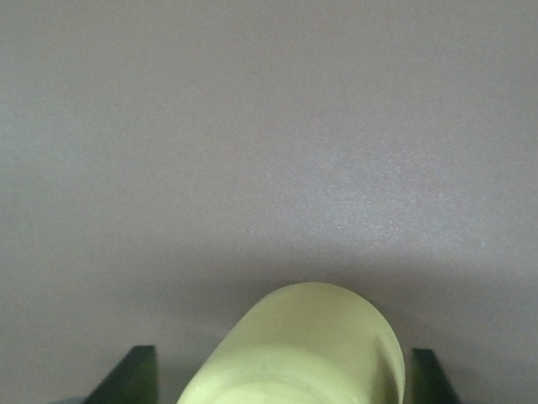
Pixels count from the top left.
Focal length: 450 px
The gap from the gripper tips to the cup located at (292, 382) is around 6.1 centimeters.
